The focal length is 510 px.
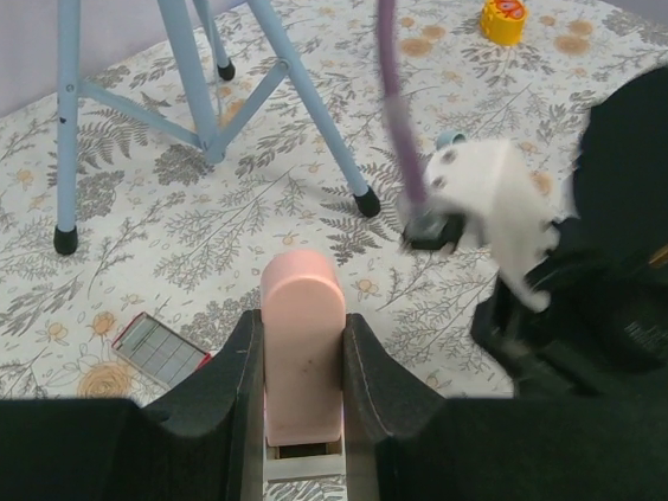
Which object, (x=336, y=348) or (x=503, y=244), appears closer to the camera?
(x=336, y=348)

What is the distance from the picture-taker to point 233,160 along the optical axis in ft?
1.651

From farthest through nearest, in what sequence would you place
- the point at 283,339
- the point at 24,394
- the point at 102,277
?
the point at 102,277 > the point at 24,394 > the point at 283,339

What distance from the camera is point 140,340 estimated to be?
1.242 feet

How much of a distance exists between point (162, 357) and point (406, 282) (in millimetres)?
198

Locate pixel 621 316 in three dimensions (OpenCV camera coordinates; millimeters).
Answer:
(113, 26, 203)

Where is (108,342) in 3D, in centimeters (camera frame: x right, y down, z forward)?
(-17.6, 7.2, 38.9)

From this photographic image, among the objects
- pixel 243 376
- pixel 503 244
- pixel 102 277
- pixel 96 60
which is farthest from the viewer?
pixel 96 60

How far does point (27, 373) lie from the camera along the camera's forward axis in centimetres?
37.5

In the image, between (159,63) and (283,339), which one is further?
(159,63)

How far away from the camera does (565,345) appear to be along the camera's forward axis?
0.682 feet

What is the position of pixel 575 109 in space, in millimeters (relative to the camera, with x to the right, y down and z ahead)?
(251, -147, 536)

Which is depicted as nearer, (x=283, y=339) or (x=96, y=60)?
(x=283, y=339)

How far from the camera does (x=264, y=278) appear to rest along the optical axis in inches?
5.26

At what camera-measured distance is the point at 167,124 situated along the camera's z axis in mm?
435

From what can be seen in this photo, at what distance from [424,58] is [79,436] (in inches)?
24.49

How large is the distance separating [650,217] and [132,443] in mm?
134

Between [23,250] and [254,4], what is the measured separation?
11.82 inches

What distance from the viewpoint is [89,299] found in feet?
1.353

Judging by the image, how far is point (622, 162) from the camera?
5.40 inches

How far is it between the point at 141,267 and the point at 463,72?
40.5cm

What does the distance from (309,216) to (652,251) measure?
0.347 meters

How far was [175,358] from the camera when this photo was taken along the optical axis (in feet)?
1.219
